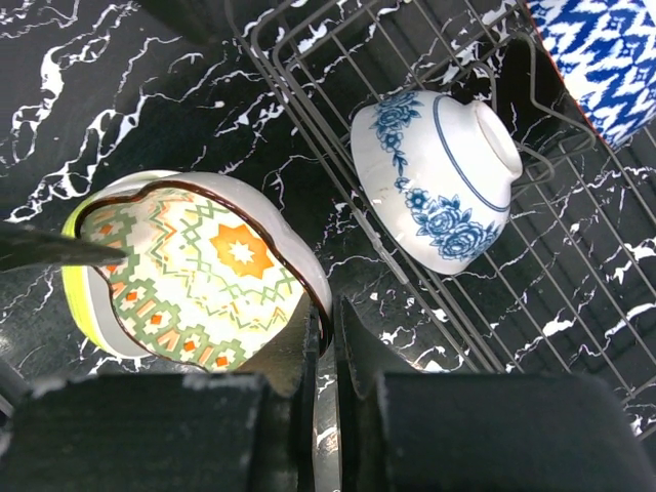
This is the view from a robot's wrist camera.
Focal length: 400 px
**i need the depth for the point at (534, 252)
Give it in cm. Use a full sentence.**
Measured from the camera, the point at (534, 252) is 32.2cm away.

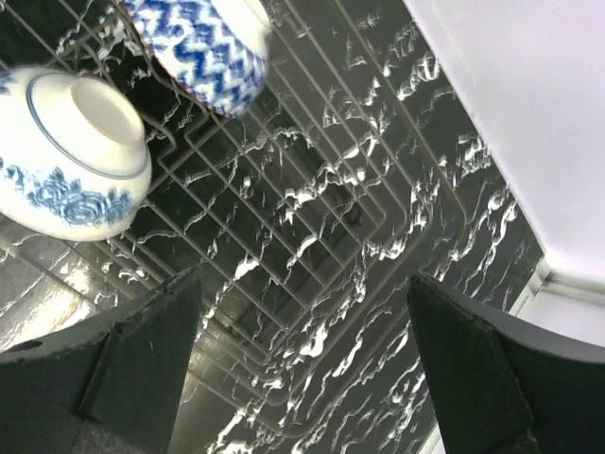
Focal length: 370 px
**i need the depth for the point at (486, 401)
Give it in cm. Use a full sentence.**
Measured from the camera, the point at (486, 401) is 8.3cm away.

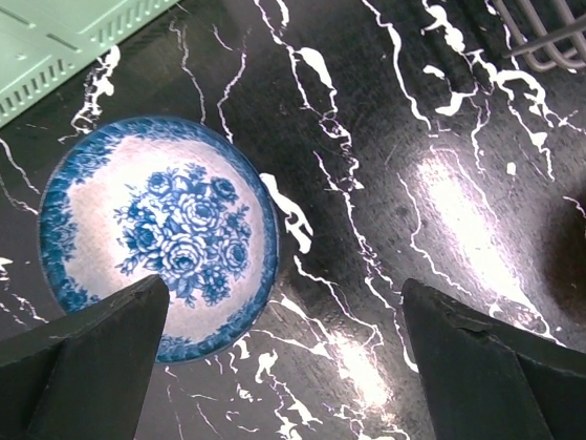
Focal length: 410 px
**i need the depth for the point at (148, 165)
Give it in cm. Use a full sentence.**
Measured from the camera, the point at (148, 165) is 21.4cm away.

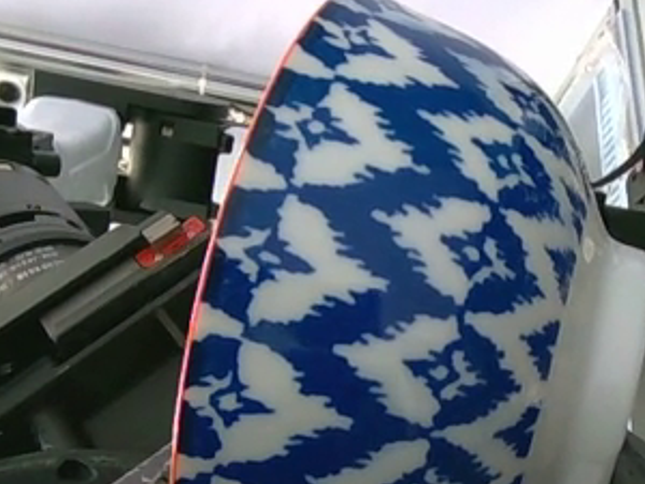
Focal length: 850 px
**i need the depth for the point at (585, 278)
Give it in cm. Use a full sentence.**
Measured from the camera, the point at (585, 278) is 11.9cm away.

